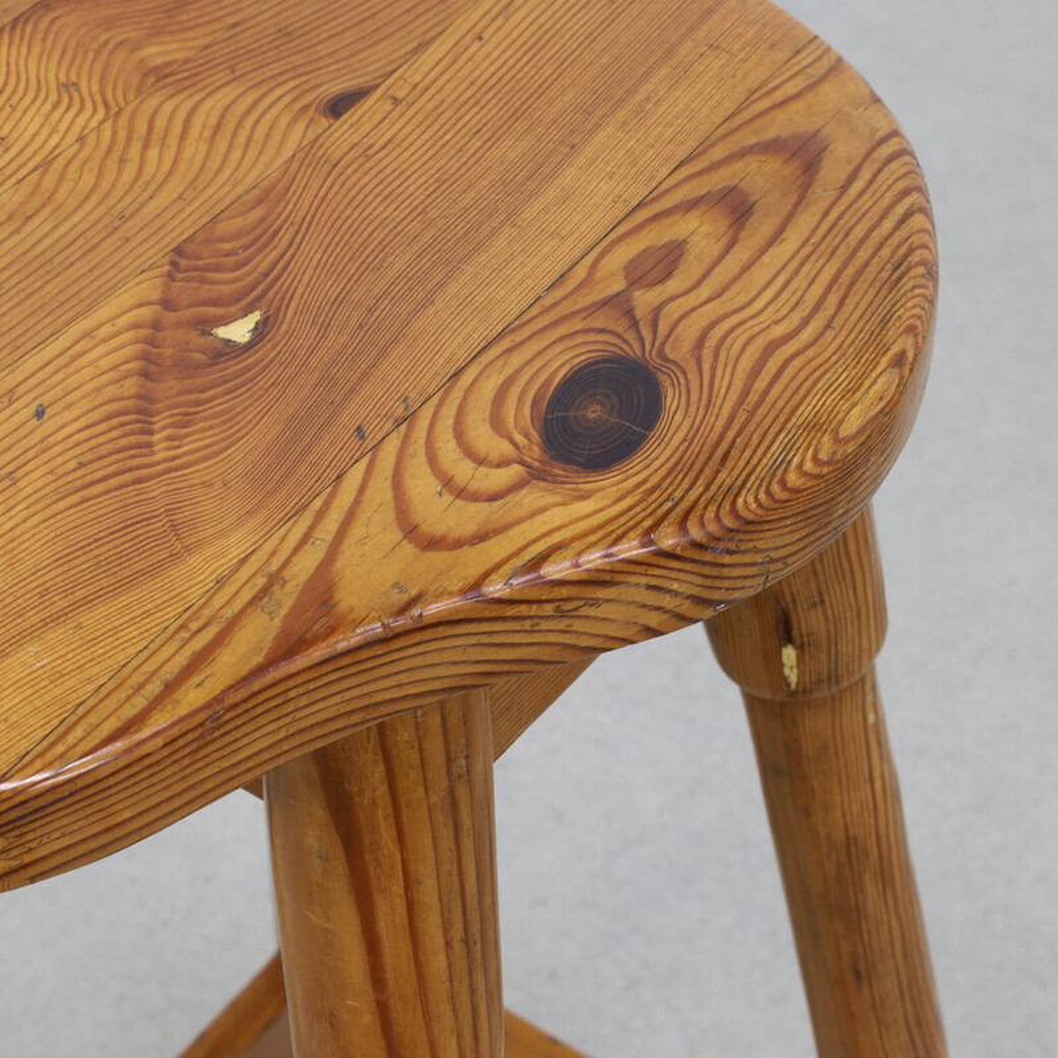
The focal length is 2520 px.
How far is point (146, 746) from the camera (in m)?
0.457
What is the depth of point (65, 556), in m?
0.479
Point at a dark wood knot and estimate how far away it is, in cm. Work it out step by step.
Pixel: (602, 413)
Opposite edges: (550, 455), (651, 370)
Size in the image = √((651 − 550)² + (455 − 370)²) = 132 px
True size ≈ 2.6 cm
Distance = focal length × true size / size in the image = 2520 × 2.6 / 132 = 49.6 cm
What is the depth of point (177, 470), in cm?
49.3
